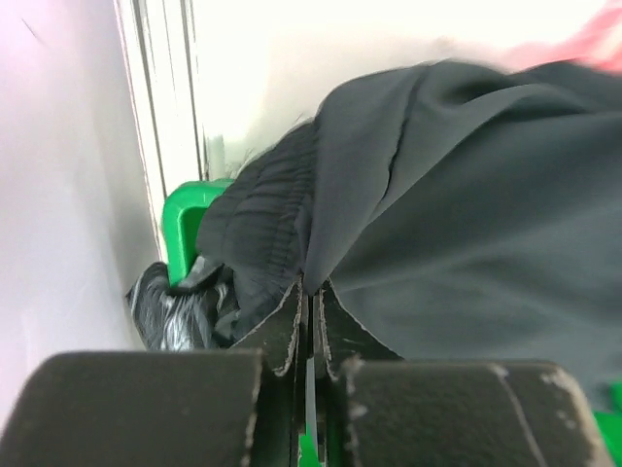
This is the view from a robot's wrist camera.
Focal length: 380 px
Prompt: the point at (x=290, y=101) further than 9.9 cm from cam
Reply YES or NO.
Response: YES

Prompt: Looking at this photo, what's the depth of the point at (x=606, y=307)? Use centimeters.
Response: It's about 17.9 cm away.

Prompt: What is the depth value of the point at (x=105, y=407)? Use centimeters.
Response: Around 3.1 cm.

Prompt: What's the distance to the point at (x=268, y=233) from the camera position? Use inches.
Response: Somewhere near 6.2 in.

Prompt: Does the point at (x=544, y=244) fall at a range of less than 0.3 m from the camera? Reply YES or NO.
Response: YES

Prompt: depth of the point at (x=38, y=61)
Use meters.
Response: It's roughly 0.181 m from the lens.

